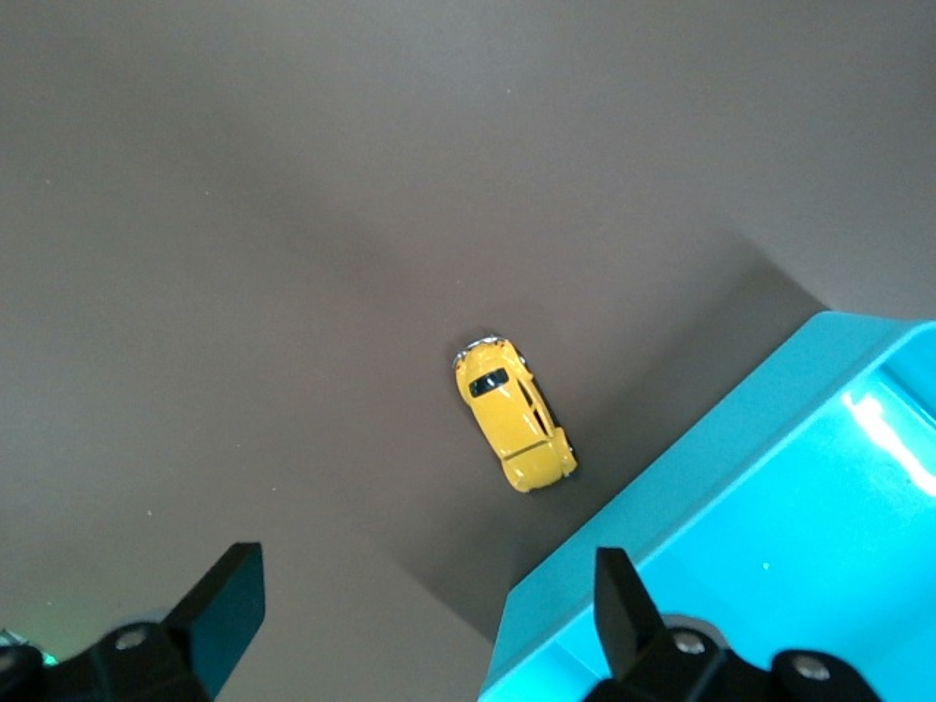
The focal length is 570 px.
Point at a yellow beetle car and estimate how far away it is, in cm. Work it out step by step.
Pixel: (512, 417)
Edges: (472, 342), (552, 484)
Size in pixels = sqrt((552 - 472)^2 + (484 - 342)^2) = 163 px
Physical size ≈ 10.7 cm
Depth = focal length * physical size / size in pixels = 570 * 10.7 / 163 = 37.4 cm
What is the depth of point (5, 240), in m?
0.401
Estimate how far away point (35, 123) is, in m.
0.378
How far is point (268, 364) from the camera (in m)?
0.400
